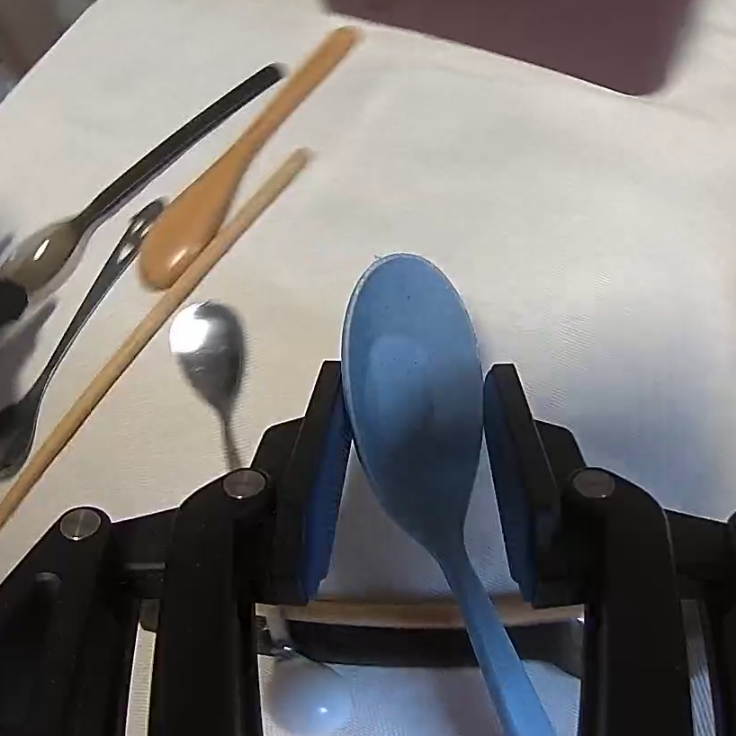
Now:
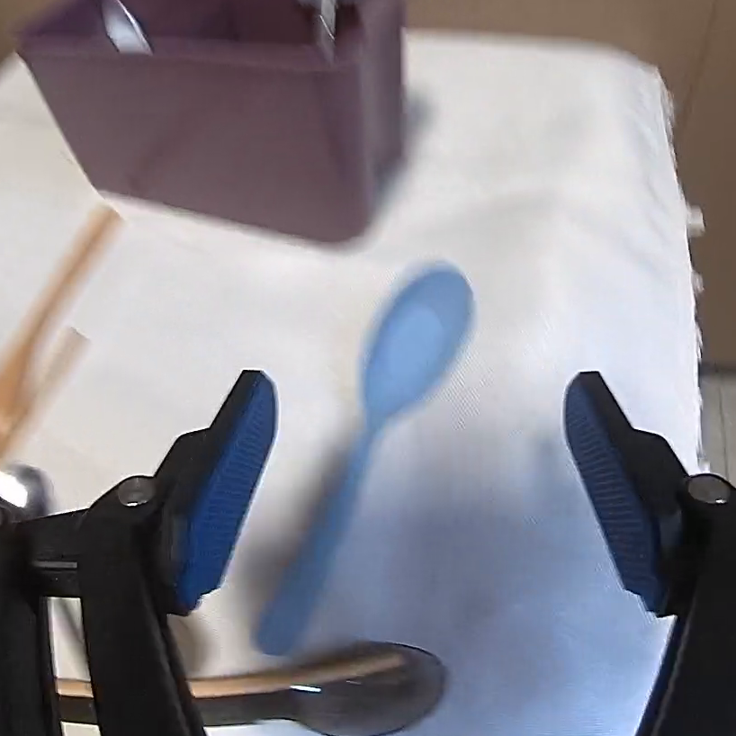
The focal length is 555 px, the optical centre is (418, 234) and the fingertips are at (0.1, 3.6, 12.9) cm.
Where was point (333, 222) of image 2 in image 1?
[638, 63]
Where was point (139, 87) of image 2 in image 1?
out of view
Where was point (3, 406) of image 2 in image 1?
[194, 232]
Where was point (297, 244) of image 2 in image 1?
[585, 86]
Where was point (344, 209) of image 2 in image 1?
[651, 50]
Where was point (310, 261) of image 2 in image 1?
[606, 102]
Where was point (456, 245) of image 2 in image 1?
out of view
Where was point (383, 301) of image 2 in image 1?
[692, 156]
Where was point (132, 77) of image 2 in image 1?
out of view
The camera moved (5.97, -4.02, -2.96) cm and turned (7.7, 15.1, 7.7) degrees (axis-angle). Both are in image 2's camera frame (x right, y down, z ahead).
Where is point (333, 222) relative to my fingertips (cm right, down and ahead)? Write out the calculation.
Same point in image 1: (638, 63)
Lens distortion: too large to triangulate
Depth by eye ≈ 23.9 cm
Right of the camera = (x - centre x) * depth / focal length = (333 - 418) * 23.9 / 555 = -3.7 cm
Down from the camera = (y - centre y) * depth / focal length = (222 - 234) * 23.9 / 555 = -0.5 cm
Offset = (right, down, depth) - fingertips = (-3.7, -0.5, 23.9) - (0.1, 3.6, 12.9) = (-3.8, -4.1, 11.0) cm
Would closing now pinch that exact spot? no
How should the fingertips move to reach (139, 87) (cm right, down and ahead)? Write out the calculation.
Same point in image 1: out of view, so can't triangulate
Depth by eye ≈ 20.0 cm
Right of the camera ≈ -11.4 cm
Down from the camera ≈ -6.0 cm
Offset = (right, down, depth) - fingertips = (-11.4, -6.0, 20.0) - (0.1, 3.6, 12.9) = (-11.5, -9.6, 7.1) cm
Would closing now pinch that exact spot? no
